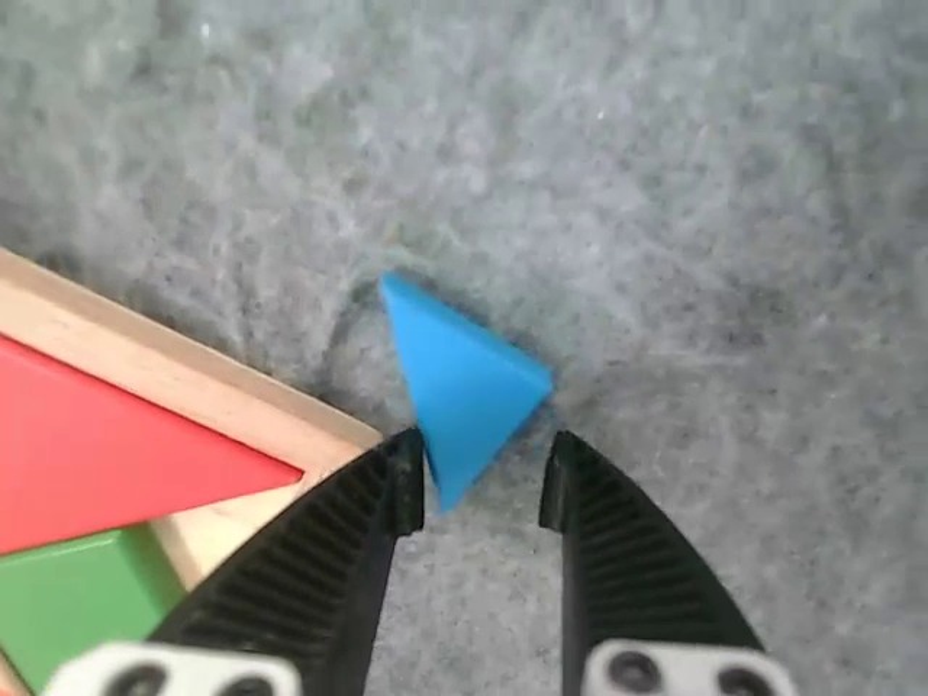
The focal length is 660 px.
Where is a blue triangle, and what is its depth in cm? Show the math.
Pixel: (474, 384)
Edges: (410, 394), (533, 359)
Apparent span = sqrt((533 - 410)^2 + (394 - 359)^2) = 128 px
True span: about 2.4 cm
Distance from the camera = focal length * true span / apparent span = 660 * 2.4 / 128 = 12.4 cm
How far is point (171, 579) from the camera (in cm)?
13.9
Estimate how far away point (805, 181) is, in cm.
11.6
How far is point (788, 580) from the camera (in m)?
0.148
